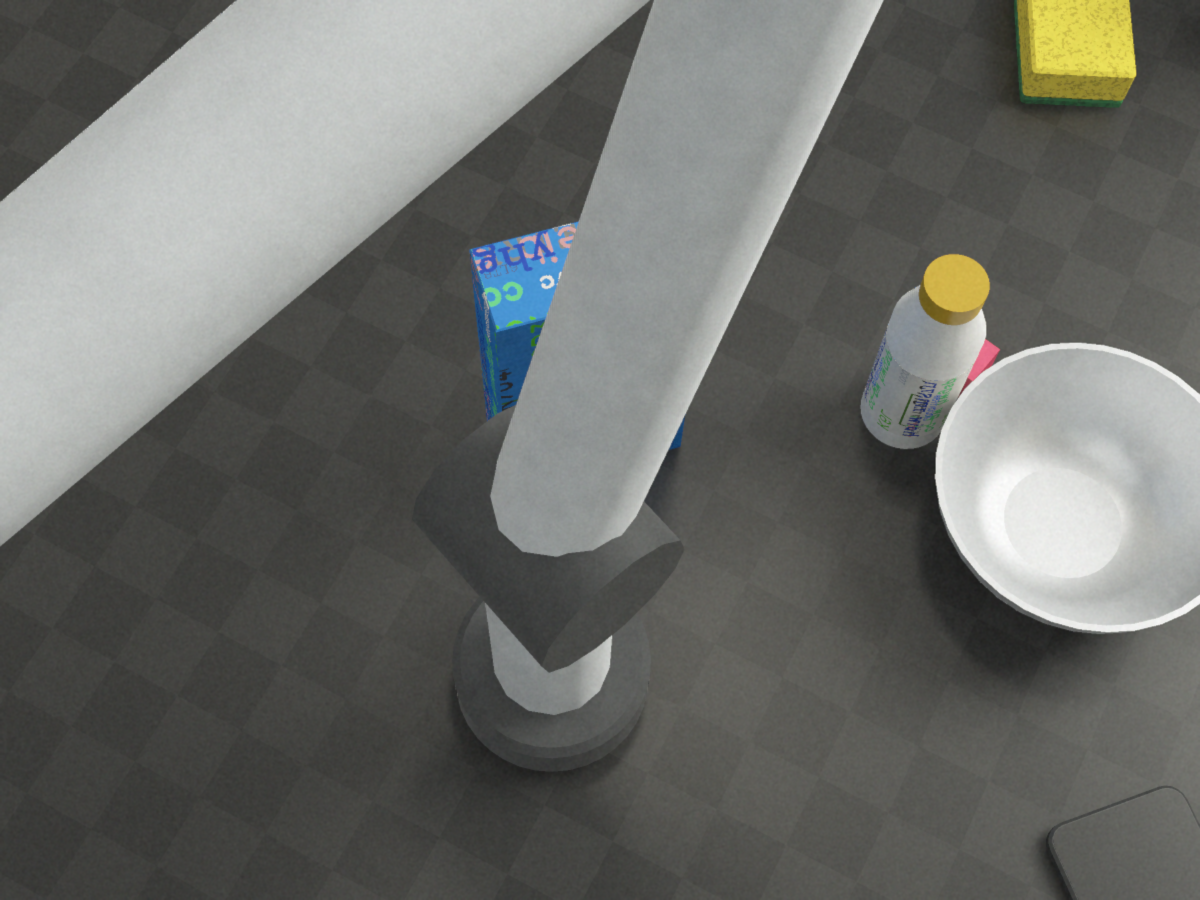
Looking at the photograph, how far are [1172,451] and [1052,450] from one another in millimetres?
59

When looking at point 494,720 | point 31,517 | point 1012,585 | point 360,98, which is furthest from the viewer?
point 1012,585

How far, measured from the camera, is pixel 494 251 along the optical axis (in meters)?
0.74

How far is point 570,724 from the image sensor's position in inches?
31.67

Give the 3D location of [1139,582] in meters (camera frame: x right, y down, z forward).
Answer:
(0.269, 0.066, 0.862)

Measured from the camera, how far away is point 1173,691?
2.796 ft

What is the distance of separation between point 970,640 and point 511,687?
0.24 meters

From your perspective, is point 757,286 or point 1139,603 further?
point 757,286

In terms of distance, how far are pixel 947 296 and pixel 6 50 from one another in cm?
56.5

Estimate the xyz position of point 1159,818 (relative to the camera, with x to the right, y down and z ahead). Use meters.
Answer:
(0.265, 0.175, 0.818)

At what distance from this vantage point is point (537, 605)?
2.072 ft

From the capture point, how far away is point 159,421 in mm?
901

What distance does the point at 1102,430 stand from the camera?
35.09 inches

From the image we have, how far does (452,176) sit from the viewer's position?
965 millimetres

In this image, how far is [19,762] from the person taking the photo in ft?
2.72

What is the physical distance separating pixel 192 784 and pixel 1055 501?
1.488 ft

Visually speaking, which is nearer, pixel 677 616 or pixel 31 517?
pixel 31 517
